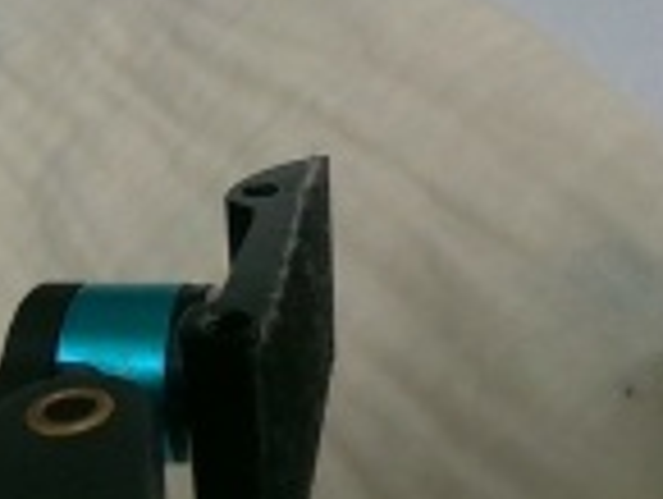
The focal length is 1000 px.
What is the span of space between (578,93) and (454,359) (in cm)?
4.7

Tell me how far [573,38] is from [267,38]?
5.2cm

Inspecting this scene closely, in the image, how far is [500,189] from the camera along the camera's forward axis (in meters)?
0.14

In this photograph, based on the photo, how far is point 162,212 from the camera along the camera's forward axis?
0.514ft

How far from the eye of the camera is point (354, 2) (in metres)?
0.17

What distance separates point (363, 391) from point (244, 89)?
59mm

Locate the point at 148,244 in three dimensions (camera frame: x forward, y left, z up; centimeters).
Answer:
(15.3, 2.7, 0.1)

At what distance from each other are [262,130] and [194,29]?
28 millimetres

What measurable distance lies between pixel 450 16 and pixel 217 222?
5.2cm

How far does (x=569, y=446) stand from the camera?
12.3 cm

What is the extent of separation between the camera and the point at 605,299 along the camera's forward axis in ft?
0.43

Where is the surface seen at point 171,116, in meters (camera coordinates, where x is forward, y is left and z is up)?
(0.166, 0.026, 0.022)

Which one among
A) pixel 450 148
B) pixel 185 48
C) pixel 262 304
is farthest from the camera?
pixel 185 48

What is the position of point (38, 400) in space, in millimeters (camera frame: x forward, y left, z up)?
(69, 19, -10)

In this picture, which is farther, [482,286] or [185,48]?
[185,48]

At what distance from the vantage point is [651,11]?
15.4 cm

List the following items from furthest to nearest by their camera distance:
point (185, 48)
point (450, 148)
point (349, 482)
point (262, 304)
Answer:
point (185, 48), point (450, 148), point (349, 482), point (262, 304)

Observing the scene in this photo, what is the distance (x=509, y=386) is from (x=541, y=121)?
0.141 feet

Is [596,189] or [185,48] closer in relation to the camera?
[596,189]

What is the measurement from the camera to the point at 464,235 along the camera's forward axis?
14.2cm

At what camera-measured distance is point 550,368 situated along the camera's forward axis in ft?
0.42

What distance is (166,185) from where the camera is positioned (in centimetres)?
15.9
